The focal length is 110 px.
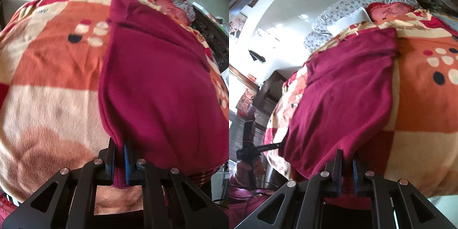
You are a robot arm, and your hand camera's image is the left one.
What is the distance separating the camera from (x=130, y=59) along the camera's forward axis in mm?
167

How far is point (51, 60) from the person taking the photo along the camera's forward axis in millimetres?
137

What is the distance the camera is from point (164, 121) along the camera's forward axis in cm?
14.9

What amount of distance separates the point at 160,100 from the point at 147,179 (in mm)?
128

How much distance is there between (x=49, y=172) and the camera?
9.9 centimetres

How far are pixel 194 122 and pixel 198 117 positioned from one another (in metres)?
0.020

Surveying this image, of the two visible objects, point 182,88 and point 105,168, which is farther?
point 182,88

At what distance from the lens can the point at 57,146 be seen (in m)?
0.112

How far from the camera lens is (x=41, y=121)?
0.373ft

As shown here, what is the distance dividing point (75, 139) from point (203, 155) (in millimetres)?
234

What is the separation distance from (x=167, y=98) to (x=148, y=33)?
0.182 meters

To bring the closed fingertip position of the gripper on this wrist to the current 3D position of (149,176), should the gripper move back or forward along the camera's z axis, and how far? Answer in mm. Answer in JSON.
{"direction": "back", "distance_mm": 69}

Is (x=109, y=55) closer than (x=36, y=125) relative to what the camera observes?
No

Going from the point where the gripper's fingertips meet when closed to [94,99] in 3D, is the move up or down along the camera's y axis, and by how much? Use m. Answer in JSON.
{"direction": "up", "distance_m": 0.055}

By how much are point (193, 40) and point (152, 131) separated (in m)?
0.383

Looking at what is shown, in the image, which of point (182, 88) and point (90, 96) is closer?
point (90, 96)

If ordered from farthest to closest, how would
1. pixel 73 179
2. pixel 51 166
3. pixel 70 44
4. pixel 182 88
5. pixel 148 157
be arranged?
pixel 182 88 → pixel 70 44 → pixel 148 157 → pixel 51 166 → pixel 73 179

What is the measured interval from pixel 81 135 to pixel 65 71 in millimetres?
96

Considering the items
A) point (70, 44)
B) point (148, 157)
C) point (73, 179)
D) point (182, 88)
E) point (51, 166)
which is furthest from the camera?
point (182, 88)

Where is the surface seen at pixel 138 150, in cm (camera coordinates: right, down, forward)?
(3.0, 4.5, 13.1)

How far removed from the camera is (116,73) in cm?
15.1

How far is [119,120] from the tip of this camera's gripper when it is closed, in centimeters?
2.8

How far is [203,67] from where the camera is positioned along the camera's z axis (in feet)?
0.811

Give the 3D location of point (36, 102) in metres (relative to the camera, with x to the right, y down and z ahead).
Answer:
(-0.104, -0.017, 0.117)

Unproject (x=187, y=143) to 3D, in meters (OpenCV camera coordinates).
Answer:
(0.124, 0.050, 0.150)

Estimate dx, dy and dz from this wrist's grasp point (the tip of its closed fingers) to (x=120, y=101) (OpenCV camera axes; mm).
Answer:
(4, -52, 8)

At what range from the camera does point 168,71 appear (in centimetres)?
18.3
